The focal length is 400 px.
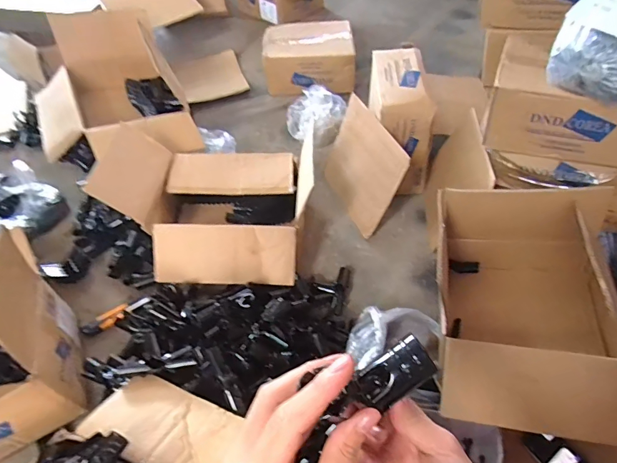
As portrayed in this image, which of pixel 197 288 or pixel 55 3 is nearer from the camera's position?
pixel 197 288

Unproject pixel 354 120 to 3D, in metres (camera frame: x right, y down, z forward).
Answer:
(0.132, -0.302, 1.119)

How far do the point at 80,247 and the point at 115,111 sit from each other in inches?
19.38

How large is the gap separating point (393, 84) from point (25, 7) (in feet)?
4.544

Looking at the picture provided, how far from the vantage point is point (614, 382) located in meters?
0.565

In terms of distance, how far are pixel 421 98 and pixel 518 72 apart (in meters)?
0.237

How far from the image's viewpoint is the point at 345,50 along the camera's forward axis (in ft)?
4.801

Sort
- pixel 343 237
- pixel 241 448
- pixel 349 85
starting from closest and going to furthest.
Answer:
pixel 241 448 → pixel 343 237 → pixel 349 85

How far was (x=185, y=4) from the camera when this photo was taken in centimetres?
190.9

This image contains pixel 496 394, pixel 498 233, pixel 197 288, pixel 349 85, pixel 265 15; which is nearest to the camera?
pixel 496 394

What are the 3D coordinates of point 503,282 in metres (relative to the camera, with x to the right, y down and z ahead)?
(0.453, 0.118, 0.870)

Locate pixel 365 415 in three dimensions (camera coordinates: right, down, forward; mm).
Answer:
(36, 114, 235)

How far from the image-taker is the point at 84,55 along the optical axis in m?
1.386

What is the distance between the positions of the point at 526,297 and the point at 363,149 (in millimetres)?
558

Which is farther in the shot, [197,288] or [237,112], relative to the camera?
[237,112]

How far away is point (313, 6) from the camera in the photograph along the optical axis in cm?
213.3

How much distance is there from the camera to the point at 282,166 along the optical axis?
1102mm

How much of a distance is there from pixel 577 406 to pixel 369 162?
0.725 metres

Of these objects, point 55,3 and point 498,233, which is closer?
point 498,233

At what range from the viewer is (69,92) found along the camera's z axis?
4.106 feet

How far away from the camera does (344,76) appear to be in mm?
1502

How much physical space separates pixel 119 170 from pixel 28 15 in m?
1.023

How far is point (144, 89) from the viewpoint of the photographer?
1.408m
